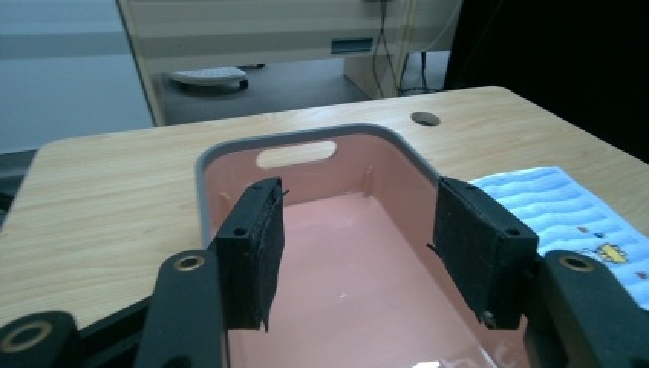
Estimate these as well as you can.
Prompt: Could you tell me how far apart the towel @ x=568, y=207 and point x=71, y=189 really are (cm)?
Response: About 56.7cm.

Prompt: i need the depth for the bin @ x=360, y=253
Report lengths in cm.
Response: About 32.2cm.

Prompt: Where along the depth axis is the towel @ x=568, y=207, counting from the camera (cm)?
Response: About 38.0cm.

